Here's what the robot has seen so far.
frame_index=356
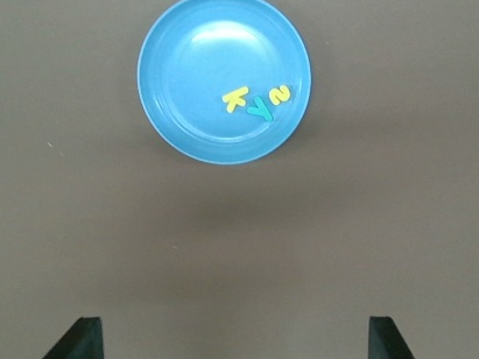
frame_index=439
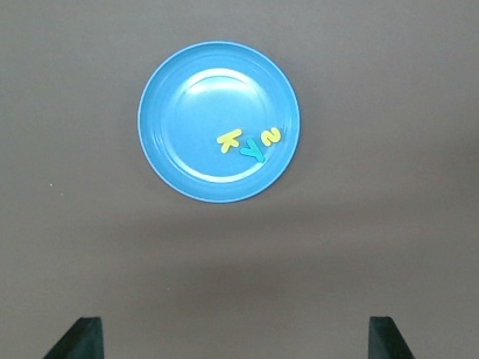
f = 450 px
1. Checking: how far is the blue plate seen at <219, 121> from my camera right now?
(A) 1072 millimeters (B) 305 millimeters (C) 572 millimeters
C
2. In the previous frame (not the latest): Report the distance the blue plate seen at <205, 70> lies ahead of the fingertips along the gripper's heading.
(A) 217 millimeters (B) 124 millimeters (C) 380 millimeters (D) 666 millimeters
C
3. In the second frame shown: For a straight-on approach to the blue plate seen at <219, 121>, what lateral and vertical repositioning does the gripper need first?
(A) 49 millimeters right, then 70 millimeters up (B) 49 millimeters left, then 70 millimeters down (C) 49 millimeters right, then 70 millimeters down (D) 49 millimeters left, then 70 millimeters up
D
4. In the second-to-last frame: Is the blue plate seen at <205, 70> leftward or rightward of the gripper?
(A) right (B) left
B
